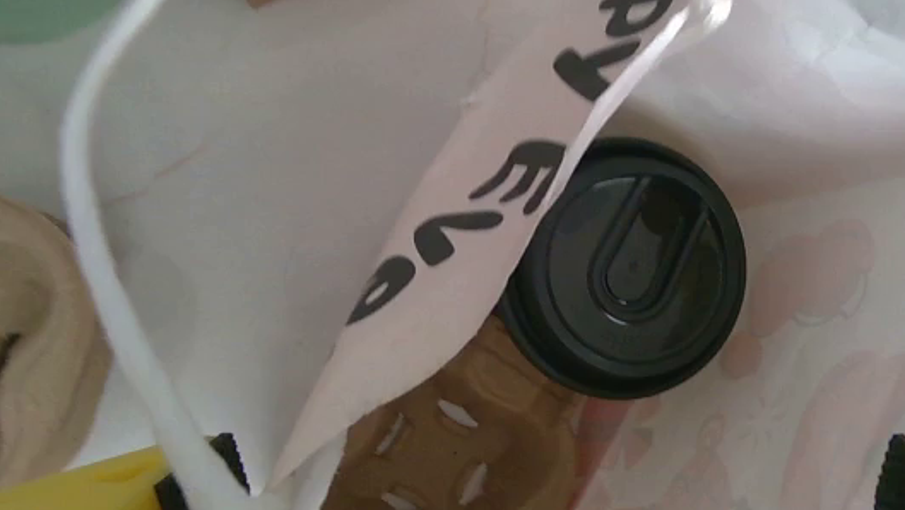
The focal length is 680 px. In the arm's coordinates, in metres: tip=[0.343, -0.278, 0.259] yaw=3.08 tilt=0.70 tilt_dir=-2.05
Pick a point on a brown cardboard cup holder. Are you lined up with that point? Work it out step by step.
Brown cardboard cup holder: at (447, 485)
Where the gripper would land, going straight down: (396, 380)
Error right in the picture ≈ 0.023 m
Error up in the picture ≈ -0.048 m
Picture right, in the arm's axes = (cos(yaw), sin(yaw)) = (cos(3.08), sin(3.08)) = (-0.998, 0.062)
Picture up, in the arm's axes = (-sin(yaw), cos(yaw)) = (-0.062, -0.998)
Move = error right · picture right + error up · picture up = 0.023 · (-0.998, 0.062) + (-0.048) · (-0.062, -0.998) = (-0.020, 0.049) m
Target = tip + move = (0.343, -0.278) + (-0.020, 0.049) = (0.323, -0.229) m
Length of the move = √((-0.020)² + 0.049²) = 0.053 m
Lined up (within 0.02 m)? 0.053 ≥ 0.02, so no
